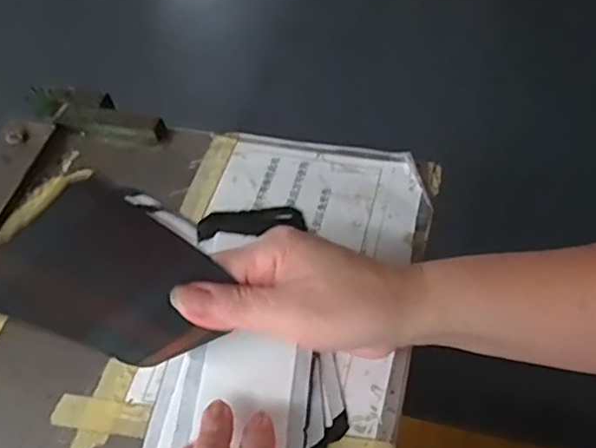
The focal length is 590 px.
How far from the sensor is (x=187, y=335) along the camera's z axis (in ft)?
0.997

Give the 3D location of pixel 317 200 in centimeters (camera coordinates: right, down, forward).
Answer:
(1.5, -1.5, 41.6)

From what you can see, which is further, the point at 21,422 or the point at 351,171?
the point at 351,171

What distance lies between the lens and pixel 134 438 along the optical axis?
1.077ft

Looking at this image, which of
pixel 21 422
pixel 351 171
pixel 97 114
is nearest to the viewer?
pixel 21 422

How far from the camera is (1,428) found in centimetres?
34.2

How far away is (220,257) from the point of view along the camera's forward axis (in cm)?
30.4

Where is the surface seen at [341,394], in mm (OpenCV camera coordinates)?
(25, 97, 327)

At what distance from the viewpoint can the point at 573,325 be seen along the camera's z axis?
29.4 cm

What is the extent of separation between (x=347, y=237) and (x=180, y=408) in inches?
5.80

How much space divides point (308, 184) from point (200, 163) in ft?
0.266

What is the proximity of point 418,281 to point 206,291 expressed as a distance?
103 mm

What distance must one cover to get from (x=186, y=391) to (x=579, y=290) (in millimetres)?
221

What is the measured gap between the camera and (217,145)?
0.461 m

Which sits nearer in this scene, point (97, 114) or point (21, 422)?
point (21, 422)

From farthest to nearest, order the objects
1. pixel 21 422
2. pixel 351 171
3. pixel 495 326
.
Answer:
pixel 351 171, pixel 21 422, pixel 495 326

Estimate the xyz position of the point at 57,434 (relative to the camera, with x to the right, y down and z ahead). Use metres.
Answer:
(-0.128, 0.116, 0.335)

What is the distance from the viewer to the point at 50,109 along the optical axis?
50.6cm

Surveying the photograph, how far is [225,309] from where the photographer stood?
28.4 centimetres

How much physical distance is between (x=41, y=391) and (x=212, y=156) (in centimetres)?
19.2

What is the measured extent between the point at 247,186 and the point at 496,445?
0.904m

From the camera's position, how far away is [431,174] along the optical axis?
41.8 cm

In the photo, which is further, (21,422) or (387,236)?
(387,236)
